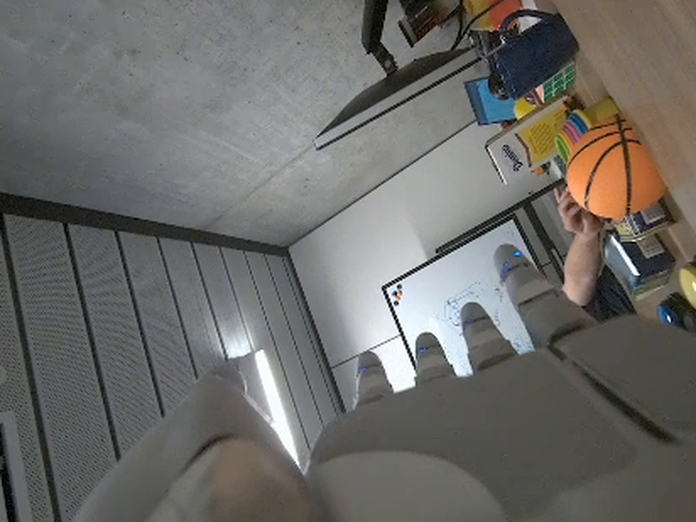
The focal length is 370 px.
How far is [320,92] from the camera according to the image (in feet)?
4.92

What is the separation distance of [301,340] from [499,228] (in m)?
1.29

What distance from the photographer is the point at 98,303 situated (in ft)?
4.54

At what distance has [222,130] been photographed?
144.9 centimetres

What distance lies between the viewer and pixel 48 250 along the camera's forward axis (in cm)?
130.9

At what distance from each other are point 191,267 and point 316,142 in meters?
1.25

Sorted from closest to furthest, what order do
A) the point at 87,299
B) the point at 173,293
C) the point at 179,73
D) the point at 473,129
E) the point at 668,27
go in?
the point at 668,27
the point at 179,73
the point at 87,299
the point at 173,293
the point at 473,129

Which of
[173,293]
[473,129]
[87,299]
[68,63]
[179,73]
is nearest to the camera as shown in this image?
[68,63]

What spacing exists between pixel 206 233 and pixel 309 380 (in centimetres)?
97.5

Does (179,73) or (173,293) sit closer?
(179,73)

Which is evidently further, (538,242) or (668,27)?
(538,242)

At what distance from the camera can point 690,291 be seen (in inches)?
19.27

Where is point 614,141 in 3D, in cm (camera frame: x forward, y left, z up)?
(43.8, -30.9, 12.7)

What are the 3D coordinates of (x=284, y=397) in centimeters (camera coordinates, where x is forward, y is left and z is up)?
(198.5, 34.0, -68.1)

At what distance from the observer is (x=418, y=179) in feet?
7.51

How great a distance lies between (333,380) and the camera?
242.6 centimetres

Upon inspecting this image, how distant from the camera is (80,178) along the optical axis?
1.35 metres

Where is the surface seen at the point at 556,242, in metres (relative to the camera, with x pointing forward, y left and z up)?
(1.884, -1.056, 0.082)

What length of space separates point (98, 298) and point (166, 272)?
328 mm

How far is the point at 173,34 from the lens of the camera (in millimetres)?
1074

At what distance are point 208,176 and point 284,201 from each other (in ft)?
1.69

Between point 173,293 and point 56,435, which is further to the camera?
point 173,293

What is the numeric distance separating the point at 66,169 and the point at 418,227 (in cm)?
168.4
